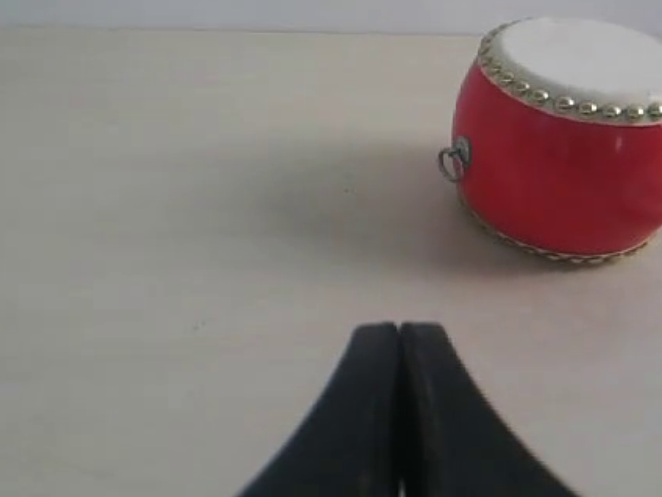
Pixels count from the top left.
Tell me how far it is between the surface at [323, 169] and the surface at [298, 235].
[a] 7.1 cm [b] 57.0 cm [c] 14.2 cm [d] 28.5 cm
a
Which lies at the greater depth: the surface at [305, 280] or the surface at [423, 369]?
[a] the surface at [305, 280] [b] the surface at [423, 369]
a
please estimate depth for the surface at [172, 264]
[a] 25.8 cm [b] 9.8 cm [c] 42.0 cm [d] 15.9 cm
c
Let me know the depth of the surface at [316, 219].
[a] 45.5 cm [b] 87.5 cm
a
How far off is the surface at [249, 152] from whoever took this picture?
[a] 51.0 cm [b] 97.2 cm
a
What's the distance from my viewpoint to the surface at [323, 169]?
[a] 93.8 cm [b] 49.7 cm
b
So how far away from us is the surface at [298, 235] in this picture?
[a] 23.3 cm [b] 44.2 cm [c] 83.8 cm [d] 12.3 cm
b
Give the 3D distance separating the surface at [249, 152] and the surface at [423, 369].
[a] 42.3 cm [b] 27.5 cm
a
